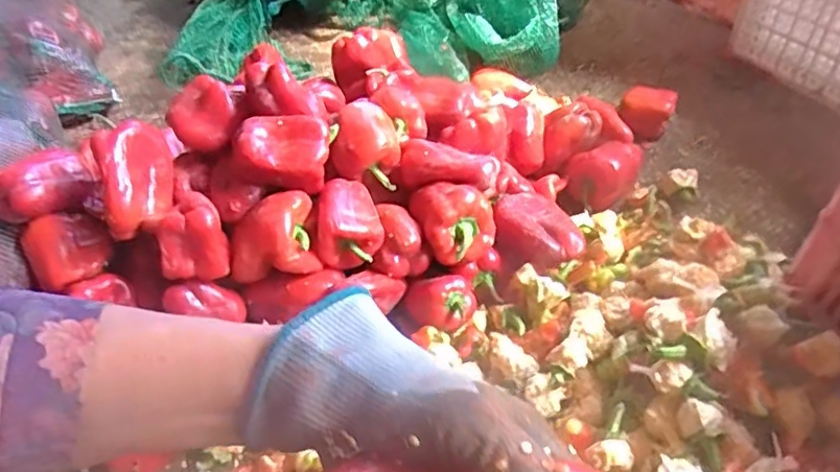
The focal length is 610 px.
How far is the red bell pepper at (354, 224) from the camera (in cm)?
64.0
